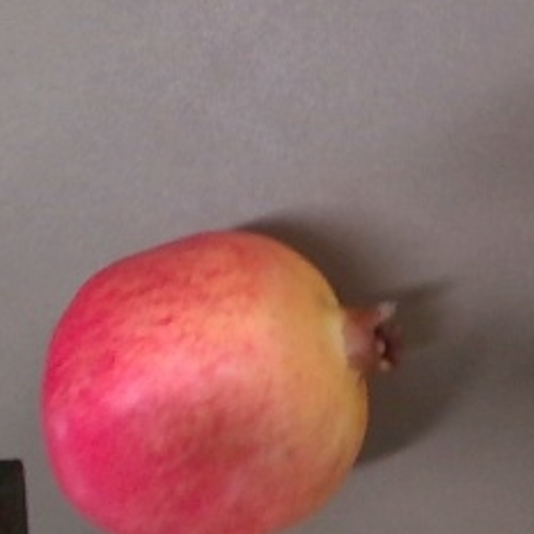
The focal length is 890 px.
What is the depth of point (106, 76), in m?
0.253
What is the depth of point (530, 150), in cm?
23.2
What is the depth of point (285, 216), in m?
0.247
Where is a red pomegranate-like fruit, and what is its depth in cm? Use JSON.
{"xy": [211, 390], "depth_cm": 18.2}
